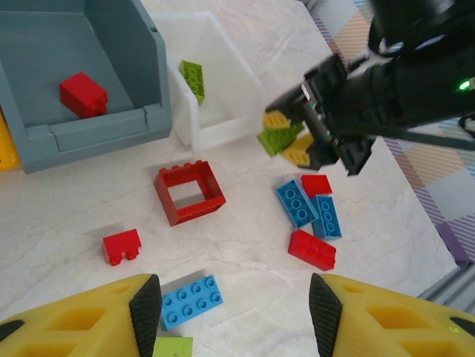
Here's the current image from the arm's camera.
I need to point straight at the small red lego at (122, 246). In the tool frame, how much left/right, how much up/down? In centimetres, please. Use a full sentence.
Aligning the claw with the small red lego at (122, 246) in the gripper's frame takes 10.5 centimetres to the left and 10.5 centimetres down.
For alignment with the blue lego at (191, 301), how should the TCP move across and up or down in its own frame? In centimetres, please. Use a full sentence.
The alignment correction needed for the blue lego at (191, 301) in the gripper's frame is 4.3 centimetres to the left and 16.5 centimetres down.
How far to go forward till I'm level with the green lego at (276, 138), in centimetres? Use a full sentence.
For the fingertips to be even with the green lego at (276, 138), the arm must advance 25.5 centimetres.
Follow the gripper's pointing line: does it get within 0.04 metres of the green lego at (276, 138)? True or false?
False
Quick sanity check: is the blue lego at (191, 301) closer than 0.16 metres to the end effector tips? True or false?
False
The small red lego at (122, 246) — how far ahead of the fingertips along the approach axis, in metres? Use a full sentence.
Along the gripper's pointing direction, the small red lego at (122, 246) lies ahead of the fingertips by 0.151 metres.
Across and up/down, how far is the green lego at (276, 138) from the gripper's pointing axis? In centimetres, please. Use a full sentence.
To center the green lego at (276, 138) on the tool axis, the gripper moves 5.0 centimetres to the right and 3.3 centimetres down.
